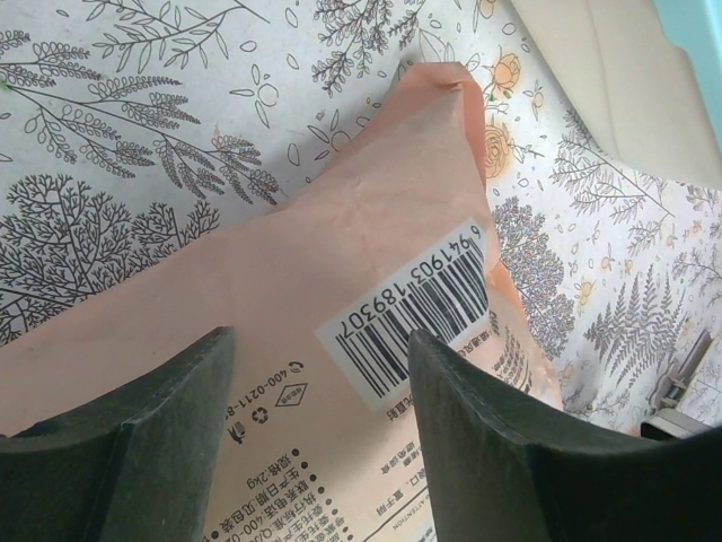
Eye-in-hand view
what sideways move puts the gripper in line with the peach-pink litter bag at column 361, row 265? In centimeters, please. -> 1.3cm right, approximately.
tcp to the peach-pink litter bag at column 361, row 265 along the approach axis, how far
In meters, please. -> The peach-pink litter bag at column 361, row 265 is 0.024m ahead.
